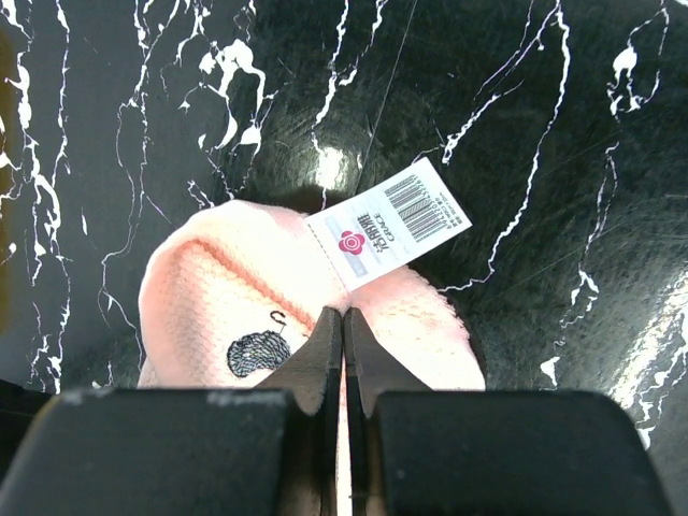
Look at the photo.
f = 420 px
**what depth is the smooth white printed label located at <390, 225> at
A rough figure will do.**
15 cm

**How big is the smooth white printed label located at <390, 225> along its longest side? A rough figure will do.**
5 cm

